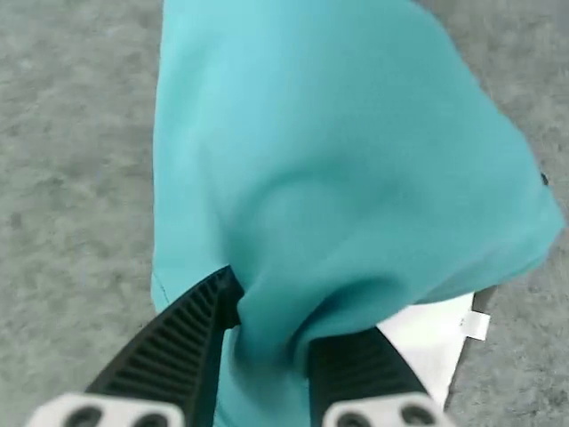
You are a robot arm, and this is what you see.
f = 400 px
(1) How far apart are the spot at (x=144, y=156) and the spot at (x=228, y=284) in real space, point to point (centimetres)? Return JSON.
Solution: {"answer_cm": 16.0}
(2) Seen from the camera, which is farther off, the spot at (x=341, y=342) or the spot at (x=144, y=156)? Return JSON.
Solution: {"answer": "spot at (x=144, y=156)"}
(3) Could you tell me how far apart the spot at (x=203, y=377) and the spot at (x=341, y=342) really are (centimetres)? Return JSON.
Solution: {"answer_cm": 3.3}
